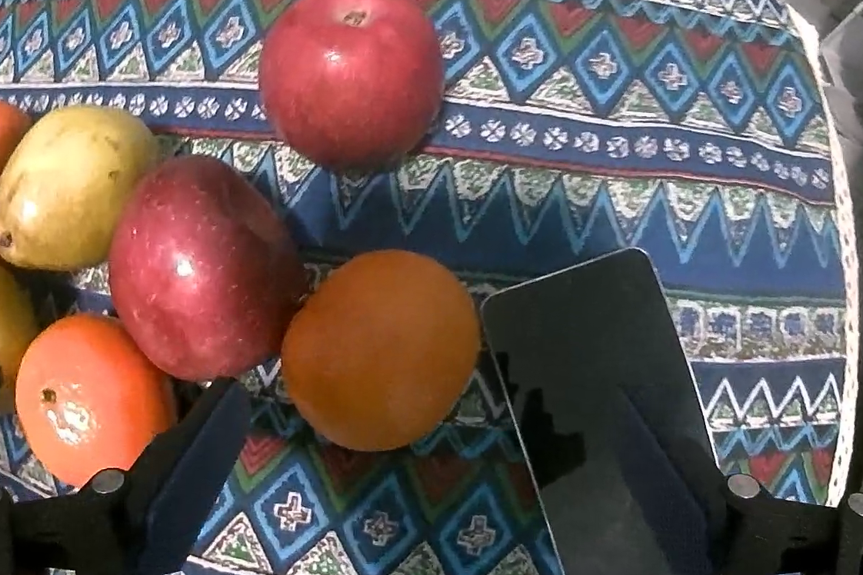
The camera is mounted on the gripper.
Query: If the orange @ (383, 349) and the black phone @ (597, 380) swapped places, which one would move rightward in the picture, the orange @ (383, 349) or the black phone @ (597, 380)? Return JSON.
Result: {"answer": "the orange"}
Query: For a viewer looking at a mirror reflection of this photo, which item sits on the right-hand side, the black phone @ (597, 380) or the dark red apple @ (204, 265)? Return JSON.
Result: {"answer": "the dark red apple"}
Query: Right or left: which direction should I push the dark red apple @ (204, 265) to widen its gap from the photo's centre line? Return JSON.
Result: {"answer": "left"}
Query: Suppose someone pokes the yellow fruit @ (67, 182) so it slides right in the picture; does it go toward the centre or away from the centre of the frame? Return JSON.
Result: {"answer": "toward the centre"}
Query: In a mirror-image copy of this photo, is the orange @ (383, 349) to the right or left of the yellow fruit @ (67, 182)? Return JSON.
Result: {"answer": "left"}
